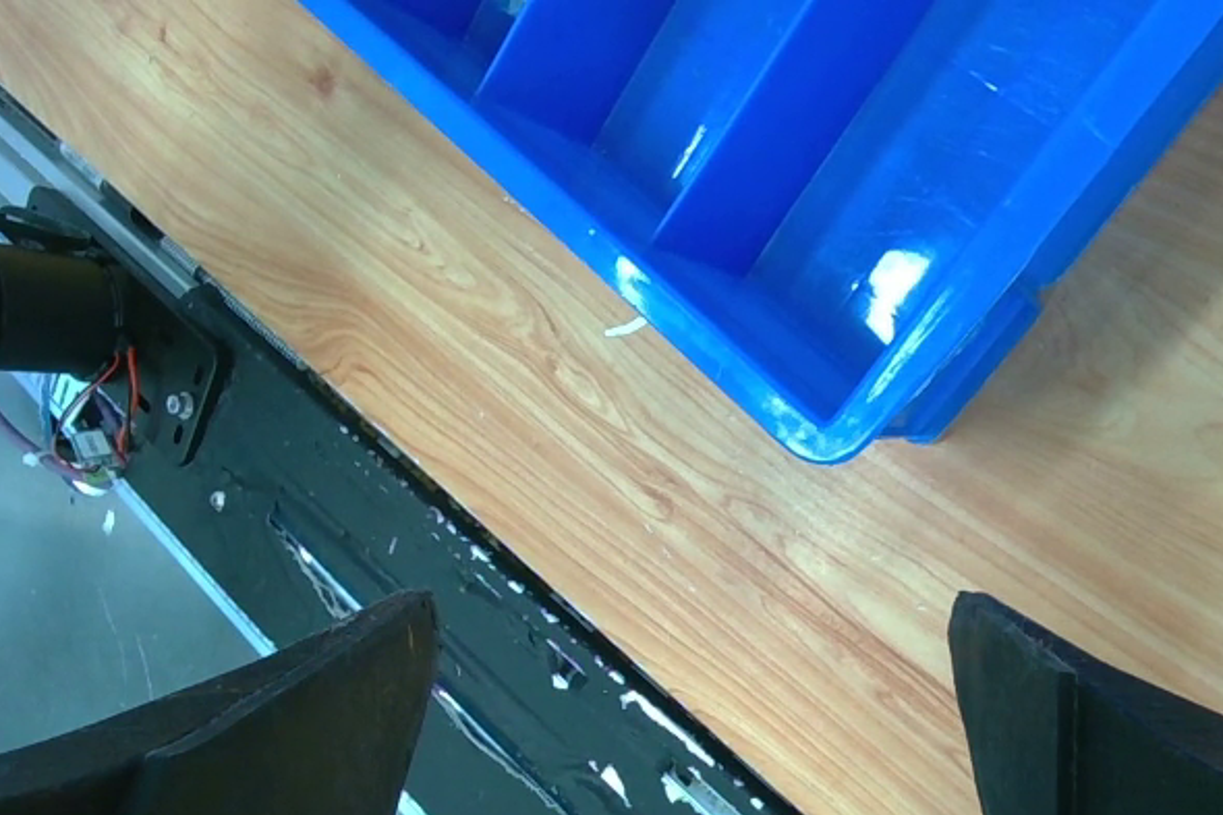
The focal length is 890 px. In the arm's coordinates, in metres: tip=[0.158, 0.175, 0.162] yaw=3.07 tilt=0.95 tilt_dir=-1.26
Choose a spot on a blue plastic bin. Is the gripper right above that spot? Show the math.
Blue plastic bin: pixel (828, 171)
Where the gripper would land: (925, 549)
Gap right in the picture ≈ -0.031 m
Gap up in the picture ≈ 0.122 m
Picture right, in the arm's axes = (cos(yaw), sin(yaw)) = (cos(3.07), sin(3.07)) = (-0.997, 0.072)
Picture up, in the arm's axes = (-sin(yaw), cos(yaw)) = (-0.072, -0.997)
Move = gap right × picture right + gap up × picture up = -0.031 × (-0.997, 0.072) + 0.122 × (-0.072, -0.997) = (0.022, -0.124) m
New position = tip + move = (0.158, 0.175) + (0.022, -0.124) = (0.180, 0.051) m
Distance to move = √(0.022² + (-0.124)²) = 0.126 m
Lined up (within 0.02 m)? 0.126 ≥ 0.02, so no
